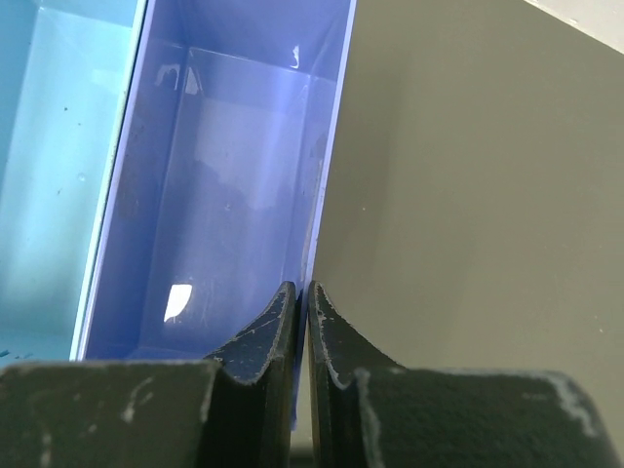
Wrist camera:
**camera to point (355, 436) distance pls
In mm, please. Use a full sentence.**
Point (355, 436) is at a depth of 35 mm.

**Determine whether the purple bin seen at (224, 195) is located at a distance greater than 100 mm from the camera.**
yes

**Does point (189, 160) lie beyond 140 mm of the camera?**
yes

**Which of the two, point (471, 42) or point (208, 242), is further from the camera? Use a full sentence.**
Between point (471, 42) and point (208, 242), the more distant from the lens is point (471, 42).

